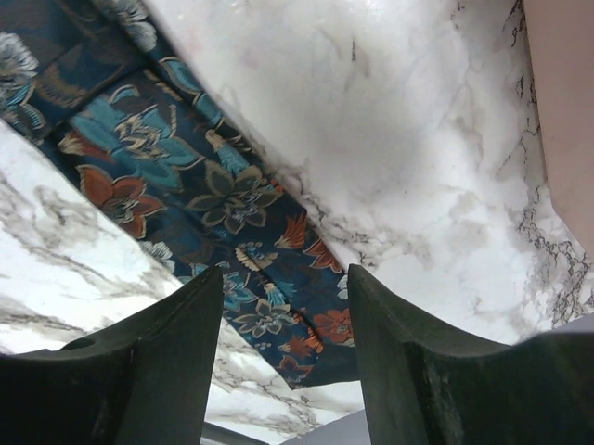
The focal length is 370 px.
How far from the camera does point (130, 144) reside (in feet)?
0.41

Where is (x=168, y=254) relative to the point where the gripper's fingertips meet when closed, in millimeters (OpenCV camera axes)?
(-54, -6, 17)

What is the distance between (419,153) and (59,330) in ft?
0.72

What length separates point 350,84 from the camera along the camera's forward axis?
5.25 inches

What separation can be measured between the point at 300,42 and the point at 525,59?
84 millimetres

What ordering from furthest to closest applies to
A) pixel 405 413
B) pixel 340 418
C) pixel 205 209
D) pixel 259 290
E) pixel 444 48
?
pixel 340 418
pixel 259 290
pixel 205 209
pixel 444 48
pixel 405 413

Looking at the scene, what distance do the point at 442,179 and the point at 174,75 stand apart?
0.390ft

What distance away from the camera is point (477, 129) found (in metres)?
0.15

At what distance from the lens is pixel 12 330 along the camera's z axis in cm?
20.5

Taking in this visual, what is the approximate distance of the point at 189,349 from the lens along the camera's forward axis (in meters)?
0.10

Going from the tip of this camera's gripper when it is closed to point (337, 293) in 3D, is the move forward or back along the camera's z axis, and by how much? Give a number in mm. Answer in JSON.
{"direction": "forward", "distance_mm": 53}

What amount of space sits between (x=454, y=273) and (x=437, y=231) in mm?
39

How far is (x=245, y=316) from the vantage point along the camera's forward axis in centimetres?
20.2

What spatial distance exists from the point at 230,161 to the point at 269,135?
19 millimetres

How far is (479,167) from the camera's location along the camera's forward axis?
0.16 metres

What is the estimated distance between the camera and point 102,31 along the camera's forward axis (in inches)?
4.21

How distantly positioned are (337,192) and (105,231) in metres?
0.11

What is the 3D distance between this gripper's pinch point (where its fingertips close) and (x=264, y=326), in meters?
0.07

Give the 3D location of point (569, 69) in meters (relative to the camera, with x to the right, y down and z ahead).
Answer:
(0.079, -0.045, 0.105)

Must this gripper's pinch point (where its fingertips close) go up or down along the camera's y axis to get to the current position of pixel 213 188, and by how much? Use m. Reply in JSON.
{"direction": "up", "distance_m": 0.034}

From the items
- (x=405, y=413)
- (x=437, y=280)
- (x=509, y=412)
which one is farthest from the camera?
(x=437, y=280)

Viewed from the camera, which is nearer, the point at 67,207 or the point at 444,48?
the point at 444,48

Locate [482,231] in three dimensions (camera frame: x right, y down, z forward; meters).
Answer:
(0.095, 0.004, 0.189)

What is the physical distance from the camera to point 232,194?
147 mm

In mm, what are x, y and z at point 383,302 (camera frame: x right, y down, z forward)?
(23, 21, 99)

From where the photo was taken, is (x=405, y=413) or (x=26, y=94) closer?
(x=405, y=413)

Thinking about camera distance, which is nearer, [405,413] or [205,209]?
[405,413]
